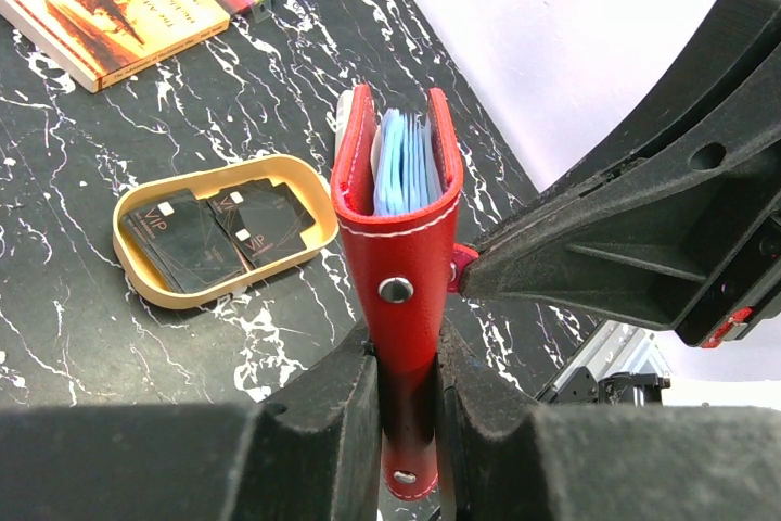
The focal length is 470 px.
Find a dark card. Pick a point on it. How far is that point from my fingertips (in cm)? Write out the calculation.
Where the fingertips would meet: at (408, 321), depth ≈ 14.9 cm
Dark card: at (182, 232), depth ≈ 39.0 cm
Forward = object depth − fingertip depth = 39.0 − 14.9 = 24.1 cm
Right of the fingertips ≈ -19.2 cm
Down from the fingertips ≈ -4.5 cm
Distance = √(forward² + right² + down²) = √(24.1² + (-19.2)² + (-4.5)²) = 31.1 cm
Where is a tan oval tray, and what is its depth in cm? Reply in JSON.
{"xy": [284, 168], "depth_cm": 47.1}
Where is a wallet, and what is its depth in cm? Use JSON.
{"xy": [396, 244], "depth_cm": 8.5}
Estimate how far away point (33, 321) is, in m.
0.332
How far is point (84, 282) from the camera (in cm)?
35.8
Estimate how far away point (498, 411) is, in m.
0.074
